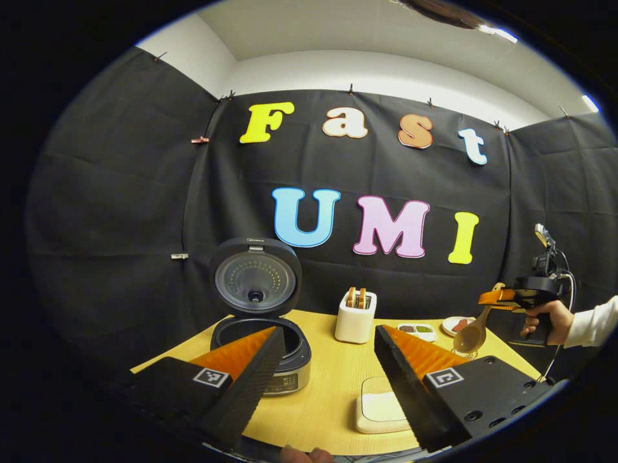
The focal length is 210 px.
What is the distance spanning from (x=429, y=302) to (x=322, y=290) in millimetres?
567

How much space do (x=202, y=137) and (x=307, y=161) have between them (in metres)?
0.730

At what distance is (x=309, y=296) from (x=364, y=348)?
456 mm

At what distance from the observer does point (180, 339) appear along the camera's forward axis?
0.870 meters

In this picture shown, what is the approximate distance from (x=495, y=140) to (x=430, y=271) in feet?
3.394

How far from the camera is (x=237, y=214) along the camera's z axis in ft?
3.532

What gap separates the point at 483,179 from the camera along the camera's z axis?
0.800m

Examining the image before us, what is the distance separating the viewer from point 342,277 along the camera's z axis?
978 millimetres

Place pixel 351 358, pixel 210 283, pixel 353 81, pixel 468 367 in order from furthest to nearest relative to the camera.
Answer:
pixel 353 81 > pixel 351 358 > pixel 210 283 > pixel 468 367

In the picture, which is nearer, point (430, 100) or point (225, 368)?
point (225, 368)

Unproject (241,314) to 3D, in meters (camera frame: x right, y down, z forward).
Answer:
(-0.189, 0.248, 0.500)

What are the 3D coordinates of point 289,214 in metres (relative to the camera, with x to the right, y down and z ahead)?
(-0.099, -0.096, 1.030)

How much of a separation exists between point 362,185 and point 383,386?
3.062 feet

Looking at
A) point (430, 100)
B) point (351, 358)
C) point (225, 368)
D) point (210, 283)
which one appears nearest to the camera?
point (225, 368)

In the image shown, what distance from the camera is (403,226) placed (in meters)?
0.912

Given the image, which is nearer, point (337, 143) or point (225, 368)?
point (225, 368)

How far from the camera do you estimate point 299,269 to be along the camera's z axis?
50.8cm

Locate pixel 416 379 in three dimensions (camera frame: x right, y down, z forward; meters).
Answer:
(0.046, 0.077, 0.061)

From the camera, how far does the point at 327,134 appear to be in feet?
3.309

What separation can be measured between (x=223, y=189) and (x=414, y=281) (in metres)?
1.148

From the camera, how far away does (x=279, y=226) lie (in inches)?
40.84

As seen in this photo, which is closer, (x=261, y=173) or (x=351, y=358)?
(x=351, y=358)

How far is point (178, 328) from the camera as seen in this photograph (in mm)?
885
